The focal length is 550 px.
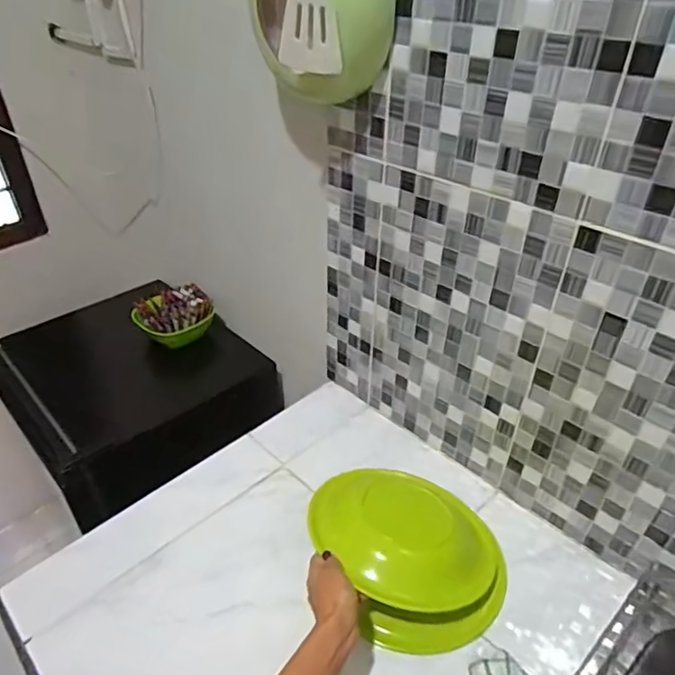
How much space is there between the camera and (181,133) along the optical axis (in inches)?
50.02

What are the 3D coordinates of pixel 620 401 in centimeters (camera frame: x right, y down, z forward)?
(29.5, 7.1, 60.4)

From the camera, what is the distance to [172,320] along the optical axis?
3.623 ft

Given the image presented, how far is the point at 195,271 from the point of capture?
142.8 cm

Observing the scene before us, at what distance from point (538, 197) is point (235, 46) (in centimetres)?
93.7

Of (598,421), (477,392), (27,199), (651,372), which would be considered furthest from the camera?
(27,199)

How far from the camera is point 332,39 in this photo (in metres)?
0.61

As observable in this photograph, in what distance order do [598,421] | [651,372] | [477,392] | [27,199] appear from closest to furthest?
[651,372] < [598,421] < [477,392] < [27,199]

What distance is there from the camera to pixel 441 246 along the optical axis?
0.70 metres

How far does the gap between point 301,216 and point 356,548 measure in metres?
1.02

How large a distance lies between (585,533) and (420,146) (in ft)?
1.71

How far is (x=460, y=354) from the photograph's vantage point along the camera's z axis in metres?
0.74

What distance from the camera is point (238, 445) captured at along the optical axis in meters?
0.85

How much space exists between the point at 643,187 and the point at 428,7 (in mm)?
274

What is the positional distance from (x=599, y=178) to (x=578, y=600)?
495 millimetres

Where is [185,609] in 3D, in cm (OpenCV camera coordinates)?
(-18.8, 33.3, 63.8)

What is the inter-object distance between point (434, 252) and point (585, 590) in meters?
0.46

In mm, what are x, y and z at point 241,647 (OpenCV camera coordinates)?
(-117, 373, 628)

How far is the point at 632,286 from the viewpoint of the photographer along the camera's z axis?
551 millimetres

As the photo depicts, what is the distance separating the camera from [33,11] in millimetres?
1224

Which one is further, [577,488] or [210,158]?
[210,158]

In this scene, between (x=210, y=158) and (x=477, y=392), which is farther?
(x=210, y=158)

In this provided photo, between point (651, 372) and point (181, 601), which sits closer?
point (651, 372)
